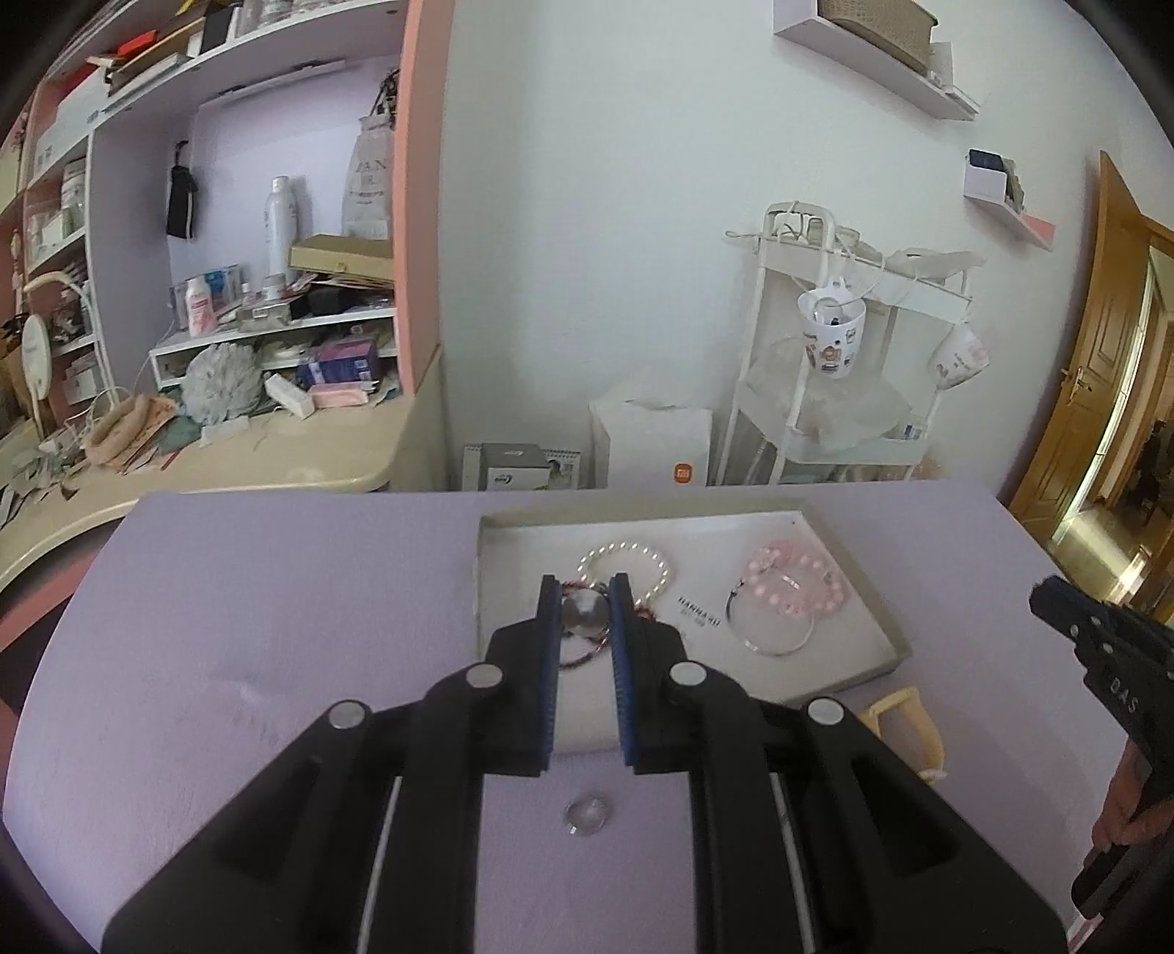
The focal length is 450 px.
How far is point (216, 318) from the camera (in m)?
0.518
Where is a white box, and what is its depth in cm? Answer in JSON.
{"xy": [646, 445], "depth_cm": 88.7}
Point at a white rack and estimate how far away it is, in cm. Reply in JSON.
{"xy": [784, 256], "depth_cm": 63.8}
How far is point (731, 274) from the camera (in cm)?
78.7
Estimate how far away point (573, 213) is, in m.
0.692
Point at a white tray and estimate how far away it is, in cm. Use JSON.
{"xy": [853, 647], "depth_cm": 28.1}
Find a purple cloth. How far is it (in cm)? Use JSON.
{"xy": [218, 624], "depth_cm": 24.7}
